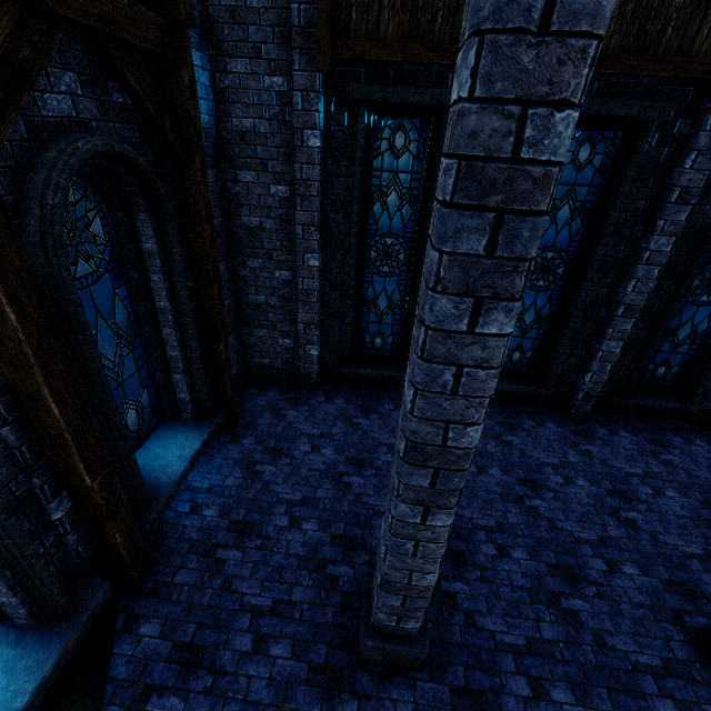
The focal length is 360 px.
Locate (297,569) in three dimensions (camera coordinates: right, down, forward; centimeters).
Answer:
(-76, 280, 465)

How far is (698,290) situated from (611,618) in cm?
600

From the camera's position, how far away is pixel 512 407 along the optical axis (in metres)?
7.98

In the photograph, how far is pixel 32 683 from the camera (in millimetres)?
3094

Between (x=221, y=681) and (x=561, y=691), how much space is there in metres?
3.55

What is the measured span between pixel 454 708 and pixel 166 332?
5.61m

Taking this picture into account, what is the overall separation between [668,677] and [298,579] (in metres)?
4.27

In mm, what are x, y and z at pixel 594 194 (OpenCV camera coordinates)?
(4104, -2752, 6094)

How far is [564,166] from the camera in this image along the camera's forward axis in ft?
19.5

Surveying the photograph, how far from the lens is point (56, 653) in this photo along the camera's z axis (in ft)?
10.8

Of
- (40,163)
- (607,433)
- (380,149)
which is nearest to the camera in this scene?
(40,163)

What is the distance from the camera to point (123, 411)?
194 inches

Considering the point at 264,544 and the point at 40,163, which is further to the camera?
the point at 264,544

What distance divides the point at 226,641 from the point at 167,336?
12.8 feet

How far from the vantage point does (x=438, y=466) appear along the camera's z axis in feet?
7.86

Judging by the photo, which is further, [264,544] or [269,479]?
[269,479]

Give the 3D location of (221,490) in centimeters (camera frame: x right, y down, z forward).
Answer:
(-212, 214, 562)

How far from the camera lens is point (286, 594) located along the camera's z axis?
438cm

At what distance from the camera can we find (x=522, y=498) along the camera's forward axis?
5852 millimetres

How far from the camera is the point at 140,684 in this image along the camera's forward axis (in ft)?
11.8

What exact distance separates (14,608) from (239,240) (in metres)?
5.71

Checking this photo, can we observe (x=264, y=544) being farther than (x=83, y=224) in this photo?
Yes

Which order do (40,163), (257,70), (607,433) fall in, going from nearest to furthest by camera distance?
1. (40,163)
2. (257,70)
3. (607,433)
